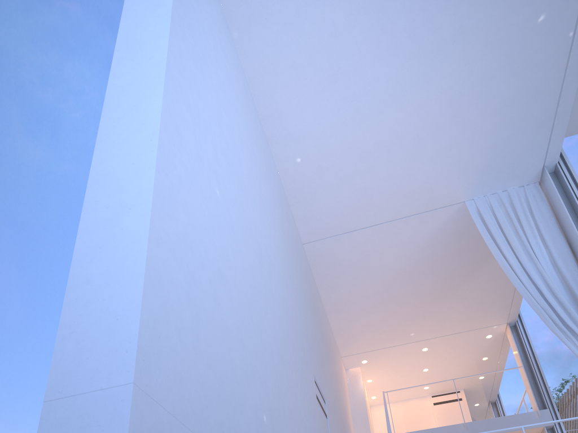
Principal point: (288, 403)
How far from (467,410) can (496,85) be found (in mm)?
3870

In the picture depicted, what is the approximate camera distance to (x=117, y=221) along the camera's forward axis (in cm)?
106

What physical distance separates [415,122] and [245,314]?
207 cm

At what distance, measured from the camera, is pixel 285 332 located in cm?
230

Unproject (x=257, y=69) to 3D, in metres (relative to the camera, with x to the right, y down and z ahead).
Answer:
(-0.17, -1.82, 2.53)

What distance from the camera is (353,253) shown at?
3.78 m

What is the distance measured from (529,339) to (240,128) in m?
3.68

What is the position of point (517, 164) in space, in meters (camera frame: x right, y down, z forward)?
(1.55, -1.62, 3.15)

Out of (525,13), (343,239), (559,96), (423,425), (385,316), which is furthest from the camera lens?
(423,425)

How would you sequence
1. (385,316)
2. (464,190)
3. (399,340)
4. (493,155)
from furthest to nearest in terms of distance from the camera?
(399,340) > (385,316) > (464,190) > (493,155)

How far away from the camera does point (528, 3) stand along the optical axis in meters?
2.34

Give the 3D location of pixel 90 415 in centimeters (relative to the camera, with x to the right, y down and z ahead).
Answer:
(-35, 2, 83)

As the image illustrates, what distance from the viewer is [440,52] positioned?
2513 millimetres

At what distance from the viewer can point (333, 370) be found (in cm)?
411

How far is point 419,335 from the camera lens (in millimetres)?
4863

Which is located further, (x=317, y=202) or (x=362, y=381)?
(x=362, y=381)

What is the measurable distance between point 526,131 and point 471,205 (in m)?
0.54

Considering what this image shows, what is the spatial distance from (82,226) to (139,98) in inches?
18.5

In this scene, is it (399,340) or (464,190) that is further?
(399,340)

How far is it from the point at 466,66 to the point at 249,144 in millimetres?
1361

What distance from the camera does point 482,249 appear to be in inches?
151

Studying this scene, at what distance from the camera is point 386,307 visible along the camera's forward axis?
174 inches

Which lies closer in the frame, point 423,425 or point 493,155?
point 493,155
